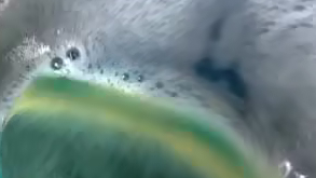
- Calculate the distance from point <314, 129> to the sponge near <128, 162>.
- 5 centimetres.
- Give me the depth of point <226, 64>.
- 10 centimetres.
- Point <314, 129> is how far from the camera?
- 11 centimetres.
